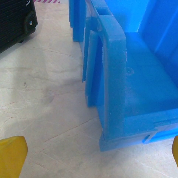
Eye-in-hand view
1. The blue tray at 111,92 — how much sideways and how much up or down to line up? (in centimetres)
0.6 to the right, 3.6 up
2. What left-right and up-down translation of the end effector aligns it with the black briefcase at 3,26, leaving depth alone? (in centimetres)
12.4 to the left, 6.4 up
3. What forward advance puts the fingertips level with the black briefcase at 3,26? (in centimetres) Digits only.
13.8
